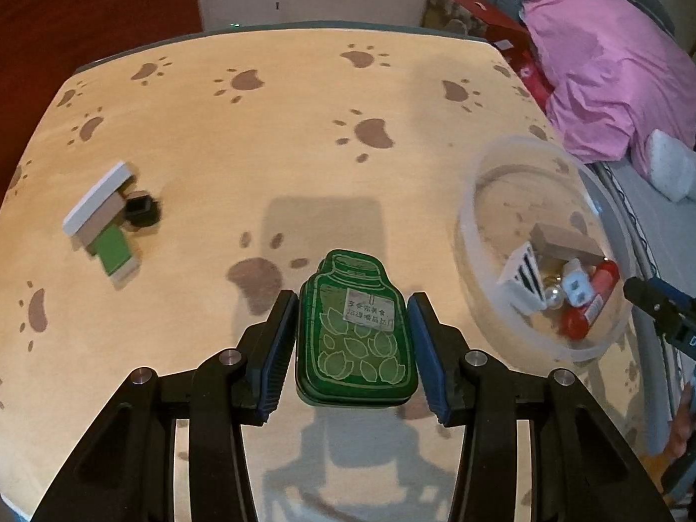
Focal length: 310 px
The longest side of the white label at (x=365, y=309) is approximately nineteen millimetres.
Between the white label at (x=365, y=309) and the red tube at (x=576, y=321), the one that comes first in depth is the white label.
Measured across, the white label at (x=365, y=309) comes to twelve millimetres.
